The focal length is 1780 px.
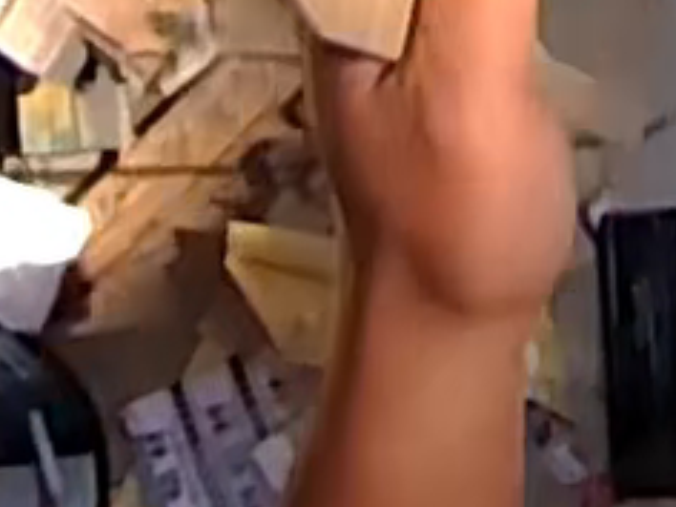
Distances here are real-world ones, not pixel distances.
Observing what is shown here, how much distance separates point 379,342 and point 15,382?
1359 millimetres

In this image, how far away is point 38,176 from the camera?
1863mm

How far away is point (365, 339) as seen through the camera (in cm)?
43.4

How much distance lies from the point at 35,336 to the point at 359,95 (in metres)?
1.519

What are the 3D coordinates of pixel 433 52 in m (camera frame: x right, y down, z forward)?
(0.021, -0.044, 0.390)

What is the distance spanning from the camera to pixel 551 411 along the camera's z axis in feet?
5.473

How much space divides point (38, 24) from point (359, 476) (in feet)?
4.268

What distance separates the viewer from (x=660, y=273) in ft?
5.452

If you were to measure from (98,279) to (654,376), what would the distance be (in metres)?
0.581

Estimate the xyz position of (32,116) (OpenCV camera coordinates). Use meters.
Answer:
(-0.296, -0.136, 1.797)

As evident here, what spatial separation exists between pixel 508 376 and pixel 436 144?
0.081 metres

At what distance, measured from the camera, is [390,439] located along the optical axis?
444 mm

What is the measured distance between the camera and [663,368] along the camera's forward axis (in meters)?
1.673

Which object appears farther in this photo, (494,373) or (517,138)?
(494,373)

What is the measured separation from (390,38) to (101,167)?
145.7 cm

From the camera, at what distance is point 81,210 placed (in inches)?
72.84

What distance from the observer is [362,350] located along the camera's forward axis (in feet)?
1.429

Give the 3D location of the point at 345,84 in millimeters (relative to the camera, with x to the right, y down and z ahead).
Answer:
(2, -38, 403)

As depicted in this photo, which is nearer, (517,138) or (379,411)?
(517,138)

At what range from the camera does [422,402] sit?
1.443ft
